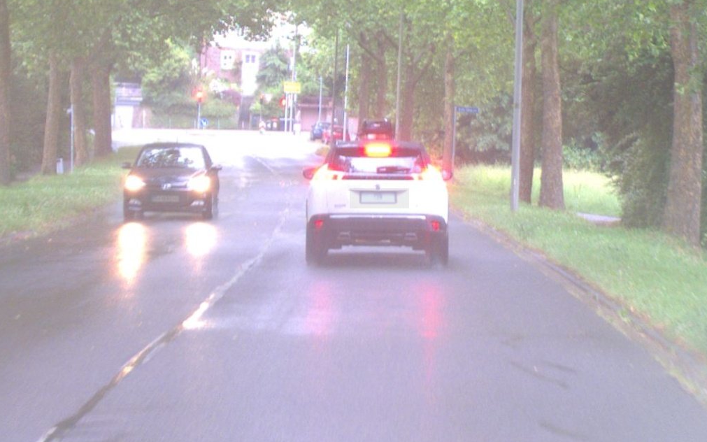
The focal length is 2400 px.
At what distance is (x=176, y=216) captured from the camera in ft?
153

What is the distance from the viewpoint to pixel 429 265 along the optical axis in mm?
27394

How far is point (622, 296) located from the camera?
22.9 metres

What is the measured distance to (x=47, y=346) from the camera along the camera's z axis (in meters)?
17.0

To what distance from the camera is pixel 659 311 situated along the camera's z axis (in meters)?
20.6

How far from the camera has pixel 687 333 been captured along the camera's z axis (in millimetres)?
18244

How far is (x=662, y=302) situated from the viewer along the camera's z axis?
21120 millimetres

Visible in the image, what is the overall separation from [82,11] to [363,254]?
137 feet

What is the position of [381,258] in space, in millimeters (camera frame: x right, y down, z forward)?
(335, 445, 28935)

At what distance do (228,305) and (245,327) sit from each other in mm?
2027

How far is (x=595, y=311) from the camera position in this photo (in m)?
20.7

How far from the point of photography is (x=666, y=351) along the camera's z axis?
1700 centimetres

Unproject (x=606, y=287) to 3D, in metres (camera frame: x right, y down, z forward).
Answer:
(2.57, 0.67, 24.30)

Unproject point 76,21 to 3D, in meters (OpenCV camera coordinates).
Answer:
(-8.59, -6.16, 74.67)
